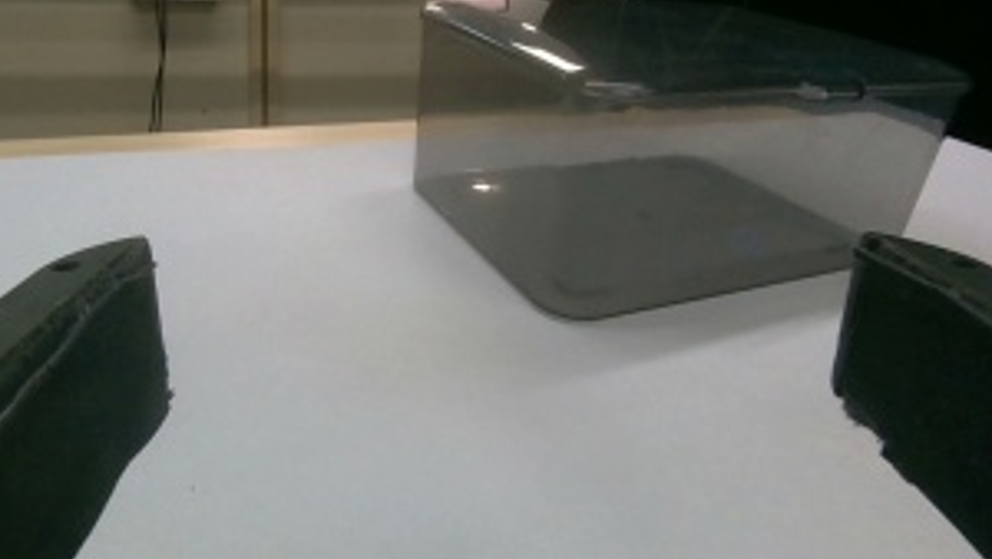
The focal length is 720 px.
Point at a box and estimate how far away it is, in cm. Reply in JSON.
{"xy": [679, 147], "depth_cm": 27.6}
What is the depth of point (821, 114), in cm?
30.1
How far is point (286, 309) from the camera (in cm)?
29.1
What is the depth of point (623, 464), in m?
0.227
